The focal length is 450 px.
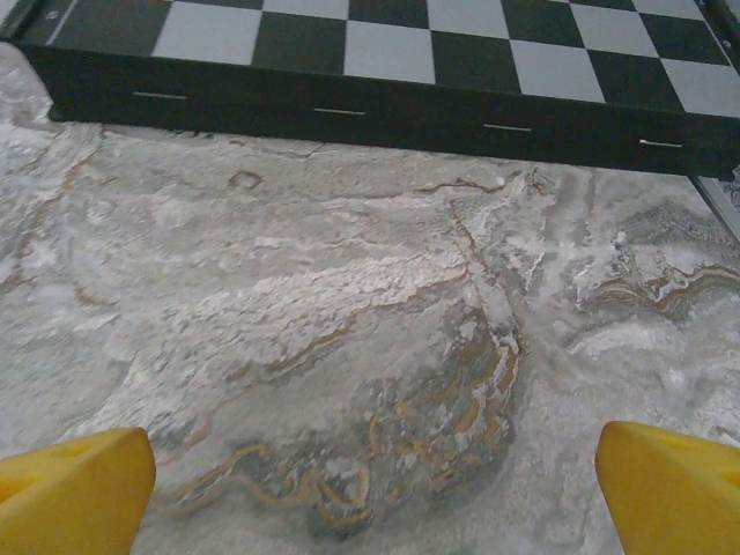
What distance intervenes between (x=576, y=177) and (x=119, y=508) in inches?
9.19

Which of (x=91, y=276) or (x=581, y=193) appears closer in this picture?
(x=91, y=276)

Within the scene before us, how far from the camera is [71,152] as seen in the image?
205 millimetres

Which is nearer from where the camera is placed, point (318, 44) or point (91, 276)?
point (91, 276)

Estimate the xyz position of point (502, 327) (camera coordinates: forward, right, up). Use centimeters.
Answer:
(18.4, 5.3, -2.0)

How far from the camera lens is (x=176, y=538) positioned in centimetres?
13.6

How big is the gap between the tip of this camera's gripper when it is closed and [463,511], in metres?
0.076

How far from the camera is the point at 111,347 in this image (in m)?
0.163

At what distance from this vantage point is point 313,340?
173 millimetres

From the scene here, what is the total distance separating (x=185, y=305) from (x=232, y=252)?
0.029m

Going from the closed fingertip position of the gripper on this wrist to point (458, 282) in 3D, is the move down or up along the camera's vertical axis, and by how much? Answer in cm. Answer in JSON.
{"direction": "up", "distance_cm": 3.3}

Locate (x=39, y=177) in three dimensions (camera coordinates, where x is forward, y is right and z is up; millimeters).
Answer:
(196, -145, 44)

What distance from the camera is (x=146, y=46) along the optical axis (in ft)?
0.613

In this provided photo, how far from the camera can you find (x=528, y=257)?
203 millimetres

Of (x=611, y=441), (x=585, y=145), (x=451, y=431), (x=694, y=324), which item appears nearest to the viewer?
(x=611, y=441)

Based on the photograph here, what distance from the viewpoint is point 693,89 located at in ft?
0.711

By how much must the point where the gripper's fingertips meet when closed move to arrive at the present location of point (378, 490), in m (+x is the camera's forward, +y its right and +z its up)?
(0.056, 0.001, -0.035)

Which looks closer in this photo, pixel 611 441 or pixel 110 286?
pixel 611 441

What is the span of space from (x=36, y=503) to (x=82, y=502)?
0.010m

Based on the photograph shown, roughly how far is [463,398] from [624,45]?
0.198 m

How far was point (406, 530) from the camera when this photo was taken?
0.145m

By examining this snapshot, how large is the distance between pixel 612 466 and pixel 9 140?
10.32 inches

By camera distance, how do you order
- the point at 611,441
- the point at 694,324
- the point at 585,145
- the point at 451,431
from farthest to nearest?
the point at 585,145, the point at 694,324, the point at 451,431, the point at 611,441

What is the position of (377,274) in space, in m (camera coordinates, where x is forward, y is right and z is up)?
(0.190, 0.002, 0.001)

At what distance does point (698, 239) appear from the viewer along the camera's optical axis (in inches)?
8.66

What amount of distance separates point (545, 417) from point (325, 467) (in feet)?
0.271

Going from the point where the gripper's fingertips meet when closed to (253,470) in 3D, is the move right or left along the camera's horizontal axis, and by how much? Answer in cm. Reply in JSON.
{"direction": "left", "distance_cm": 4.0}
